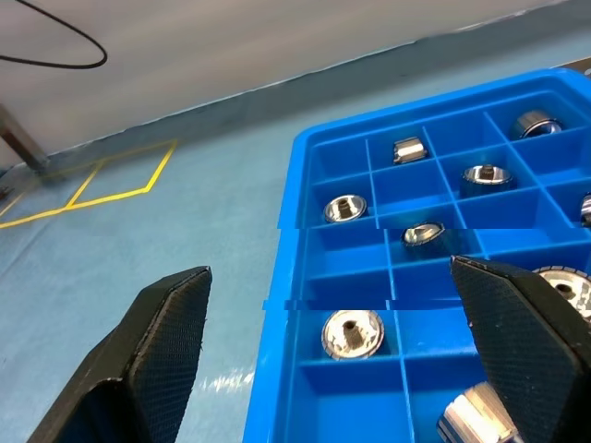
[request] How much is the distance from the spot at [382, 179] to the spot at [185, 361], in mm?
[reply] My estimate is 253 mm.
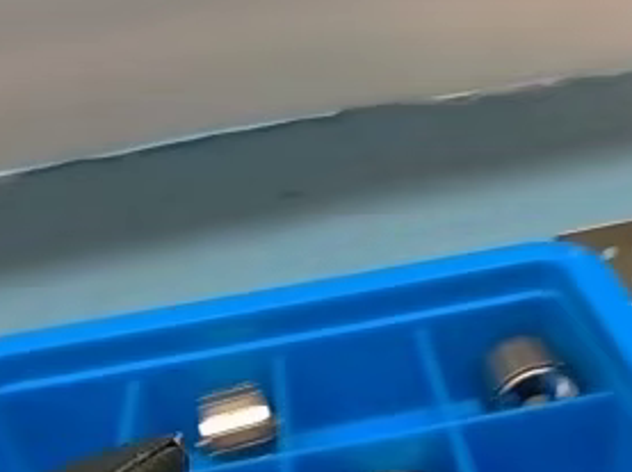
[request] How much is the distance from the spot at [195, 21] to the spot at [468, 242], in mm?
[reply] My estimate is 272 mm.
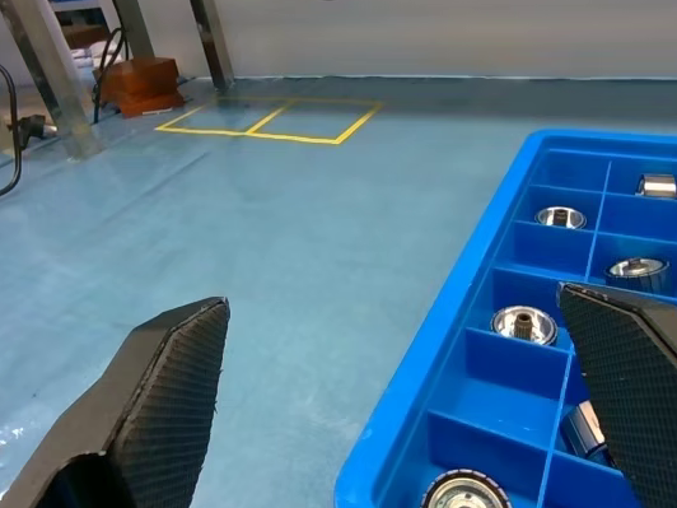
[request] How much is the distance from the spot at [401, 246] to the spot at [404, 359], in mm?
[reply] My estimate is 197 mm.
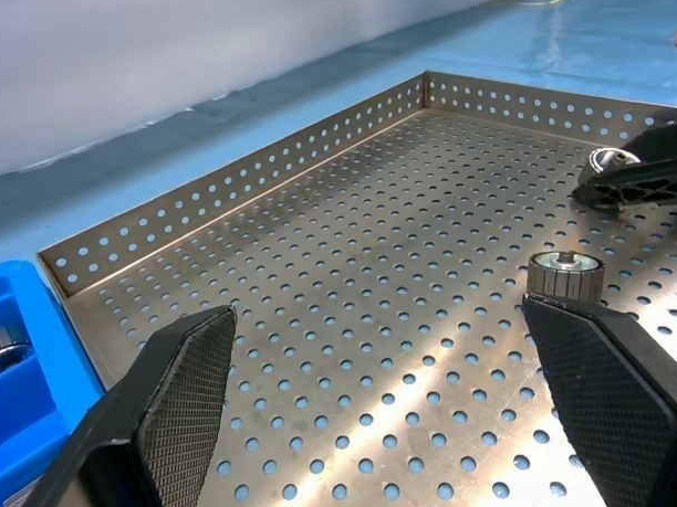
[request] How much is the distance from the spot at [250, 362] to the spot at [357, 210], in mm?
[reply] My estimate is 164 mm.
